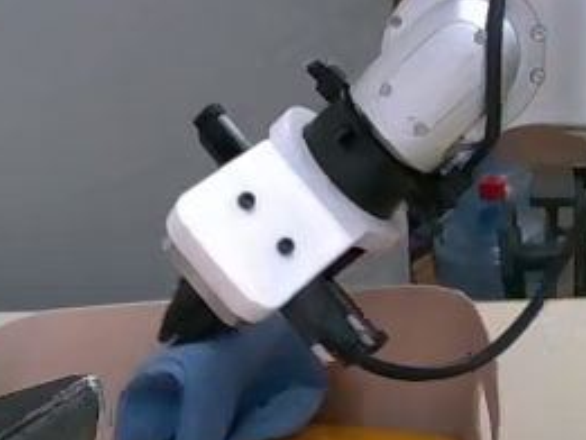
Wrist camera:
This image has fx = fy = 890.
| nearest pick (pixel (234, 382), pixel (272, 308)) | pixel (272, 308) |
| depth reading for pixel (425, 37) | 30.0 cm |
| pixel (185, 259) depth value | 28.6 cm |
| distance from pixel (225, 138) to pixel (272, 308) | 8.4 cm |
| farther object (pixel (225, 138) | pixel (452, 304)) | pixel (452, 304) |
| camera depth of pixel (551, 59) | 30.8 cm |
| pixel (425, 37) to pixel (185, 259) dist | 10.8 cm |
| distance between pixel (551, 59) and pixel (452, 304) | 13.8 cm |
